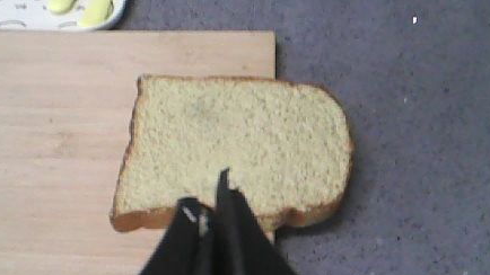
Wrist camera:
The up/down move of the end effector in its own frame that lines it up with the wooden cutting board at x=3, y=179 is 115 mm down.
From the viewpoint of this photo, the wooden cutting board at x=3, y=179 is 365 mm away.
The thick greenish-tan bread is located 230 mm from the end effector's fingertips.
